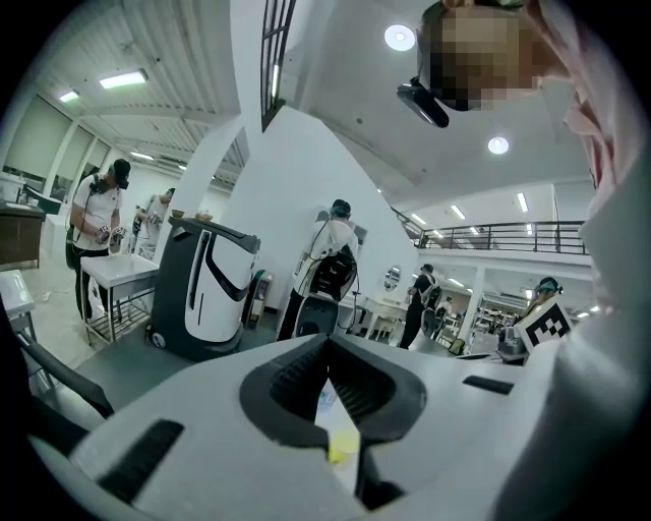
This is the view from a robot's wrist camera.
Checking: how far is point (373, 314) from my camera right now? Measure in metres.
2.47 m.
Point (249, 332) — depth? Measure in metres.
1.54 m.
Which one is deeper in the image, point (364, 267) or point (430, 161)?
Point (430, 161).
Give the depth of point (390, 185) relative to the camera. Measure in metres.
6.59 m.
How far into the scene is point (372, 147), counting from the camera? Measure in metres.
4.96 m.
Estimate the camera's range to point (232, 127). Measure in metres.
1.20 m.
